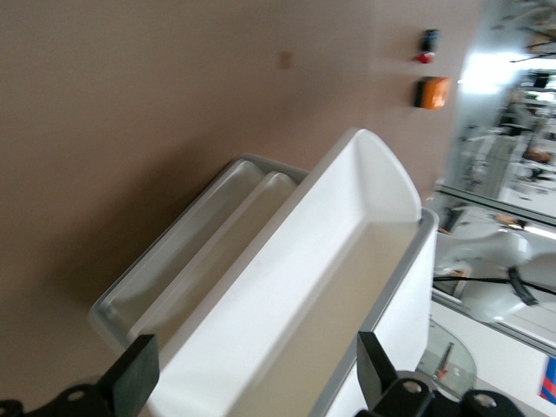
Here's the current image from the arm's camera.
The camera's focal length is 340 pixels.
**Distance of point 303,85 from the lens in inches? Round it. Answer in a sentence.**
Its depth is about 22 in.

**distance camera point 184,182
Give it in inches. Round it. Answer in a sentence.**
It's 17 in away.

**What distance is the red-capped button at 425,47 from the camera at in inches? Round it. Tell me briefly.**
Depth: 32 in.

**Quick one: depth of point 59,370 in inches? Round it. Tell me briefly.**
Maybe 15 in.

**From the camera's point of view, how much farther is point 187,45 than point 369,349 in inches? Round it. Tell me briefly.**
Around 10 in deeper.

**i need the depth for point 190,269
Give it in inches. Round it. Answer in a sentence.**
It's roughly 15 in from the lens.

